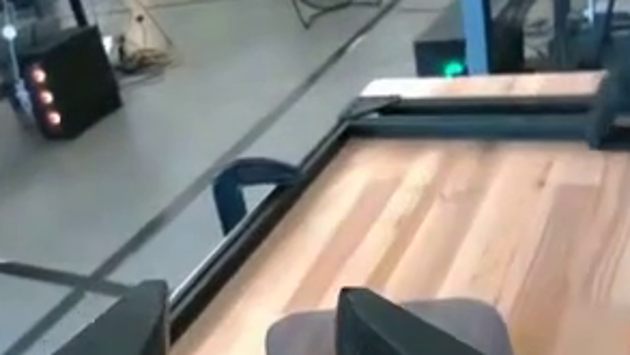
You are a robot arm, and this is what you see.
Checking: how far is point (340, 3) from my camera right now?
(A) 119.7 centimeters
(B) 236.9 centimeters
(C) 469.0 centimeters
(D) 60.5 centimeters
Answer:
C
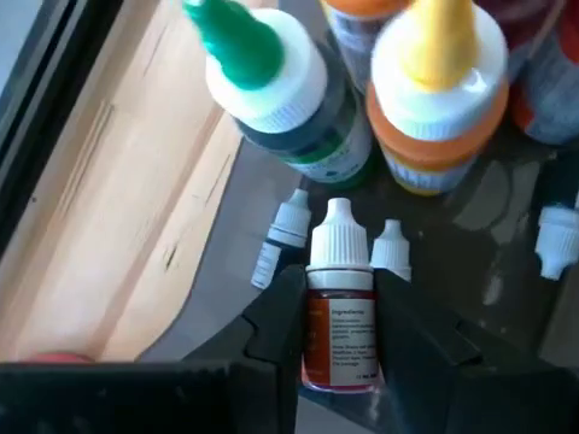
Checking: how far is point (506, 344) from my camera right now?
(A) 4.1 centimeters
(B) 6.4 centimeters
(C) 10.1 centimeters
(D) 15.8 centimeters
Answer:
B
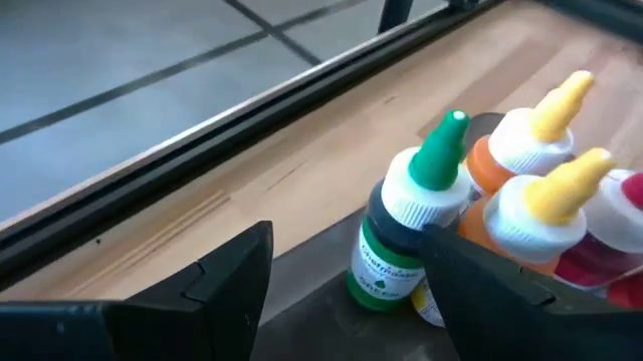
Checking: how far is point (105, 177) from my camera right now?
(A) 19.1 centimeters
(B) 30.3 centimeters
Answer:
A
